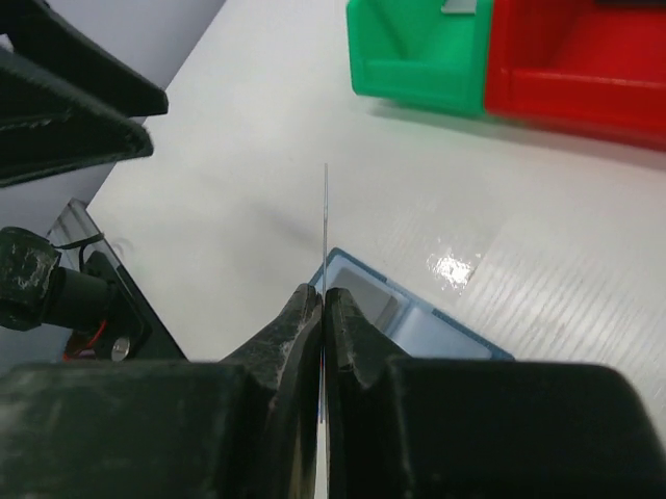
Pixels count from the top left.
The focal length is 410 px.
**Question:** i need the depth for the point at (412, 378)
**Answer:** 0.032 m.

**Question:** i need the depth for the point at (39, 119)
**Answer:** 0.181 m.

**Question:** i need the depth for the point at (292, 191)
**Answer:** 0.379 m.

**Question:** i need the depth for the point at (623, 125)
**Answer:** 0.213 m.

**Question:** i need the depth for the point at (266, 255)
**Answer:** 0.366 m.

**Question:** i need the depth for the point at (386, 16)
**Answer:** 0.318 m.

